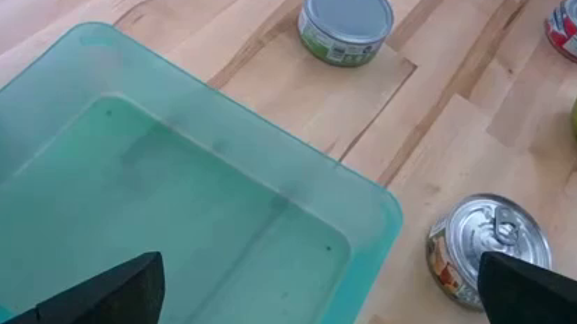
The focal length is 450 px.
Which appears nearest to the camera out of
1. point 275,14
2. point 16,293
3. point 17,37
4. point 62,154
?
point 16,293

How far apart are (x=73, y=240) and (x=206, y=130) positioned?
0.124 m

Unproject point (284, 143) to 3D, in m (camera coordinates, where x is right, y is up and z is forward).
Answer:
(-0.003, 0.013, 0.315)

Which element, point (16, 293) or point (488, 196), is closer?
point (16, 293)

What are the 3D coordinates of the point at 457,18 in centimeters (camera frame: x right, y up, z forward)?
(18.3, 15.5, 50.1)

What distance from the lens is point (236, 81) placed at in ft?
1.303

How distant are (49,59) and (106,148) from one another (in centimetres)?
7.5

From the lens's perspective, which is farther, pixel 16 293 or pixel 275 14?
pixel 275 14

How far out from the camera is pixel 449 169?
0.400m

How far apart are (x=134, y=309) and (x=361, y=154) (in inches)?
12.42

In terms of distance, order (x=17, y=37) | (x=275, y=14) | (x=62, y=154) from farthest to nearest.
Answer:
(x=275, y=14) → (x=17, y=37) → (x=62, y=154)

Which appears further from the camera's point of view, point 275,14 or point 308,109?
point 275,14

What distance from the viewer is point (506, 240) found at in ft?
1.106

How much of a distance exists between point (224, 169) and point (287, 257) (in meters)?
0.084

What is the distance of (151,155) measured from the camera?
34.6 cm

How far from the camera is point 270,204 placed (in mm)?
347

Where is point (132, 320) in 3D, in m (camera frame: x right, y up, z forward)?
(-0.031, -0.031, 0.086)

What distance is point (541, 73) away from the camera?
1.599 feet

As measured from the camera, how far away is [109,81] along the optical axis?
0.354 meters

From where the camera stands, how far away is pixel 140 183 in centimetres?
33.3

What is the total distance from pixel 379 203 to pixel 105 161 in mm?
202

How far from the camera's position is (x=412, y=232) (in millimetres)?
361

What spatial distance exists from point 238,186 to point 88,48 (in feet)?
0.475
